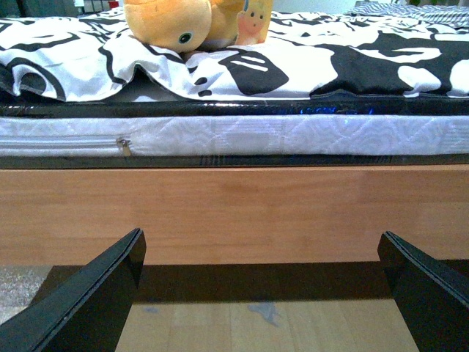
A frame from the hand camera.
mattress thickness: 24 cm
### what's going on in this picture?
a gripper's two dark jaws are in front of the side of a bed with a wooden frame, a mattress, black-and-white patterned bedding and an orange-yellow plush toy on top.

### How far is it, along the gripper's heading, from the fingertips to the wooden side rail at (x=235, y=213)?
0.223 m

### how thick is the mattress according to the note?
the mattress is listed as 24 cm thick.

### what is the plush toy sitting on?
the patterned bedding

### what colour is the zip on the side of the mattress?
grey

